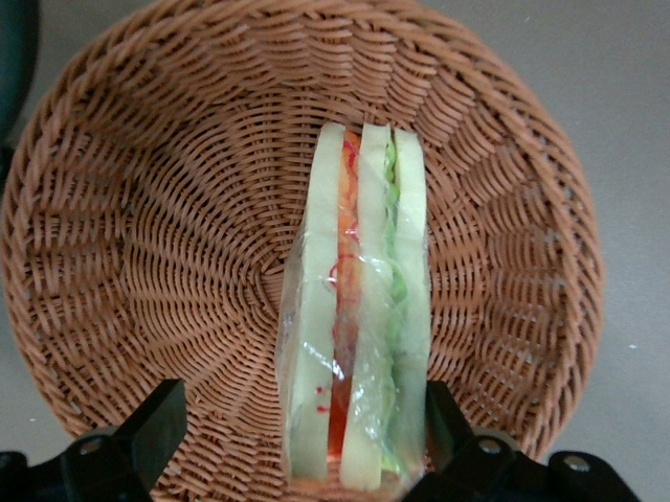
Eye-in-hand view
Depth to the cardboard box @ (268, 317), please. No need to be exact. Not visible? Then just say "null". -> null
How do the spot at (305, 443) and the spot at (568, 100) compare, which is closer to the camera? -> The nearer one is the spot at (305, 443).
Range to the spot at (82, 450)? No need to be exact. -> It's about 10 cm away.
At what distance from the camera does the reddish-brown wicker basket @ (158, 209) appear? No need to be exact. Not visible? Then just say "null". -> It's 23 cm away.
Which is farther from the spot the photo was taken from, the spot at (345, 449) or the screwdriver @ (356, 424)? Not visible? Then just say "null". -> null
